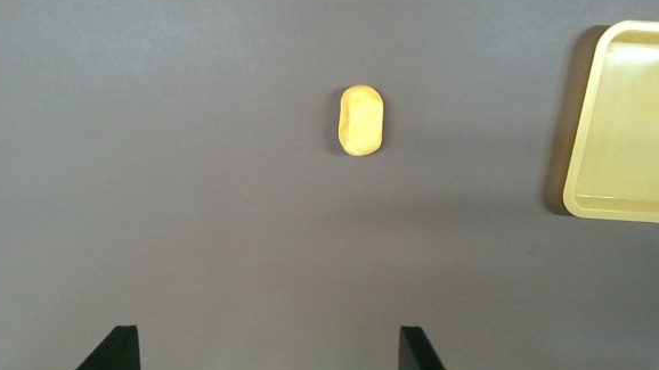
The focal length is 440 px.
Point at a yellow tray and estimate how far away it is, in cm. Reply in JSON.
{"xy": [611, 181], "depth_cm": 62.8}
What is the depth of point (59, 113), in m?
0.637
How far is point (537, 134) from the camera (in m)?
0.614
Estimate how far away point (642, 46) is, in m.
0.580
